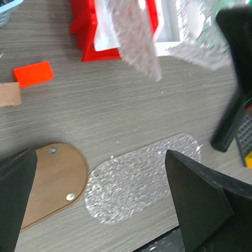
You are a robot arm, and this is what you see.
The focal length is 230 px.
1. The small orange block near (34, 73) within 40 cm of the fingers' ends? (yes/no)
yes
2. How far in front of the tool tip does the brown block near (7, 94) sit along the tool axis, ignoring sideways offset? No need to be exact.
about 6 in
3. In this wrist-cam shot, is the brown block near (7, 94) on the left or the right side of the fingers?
left
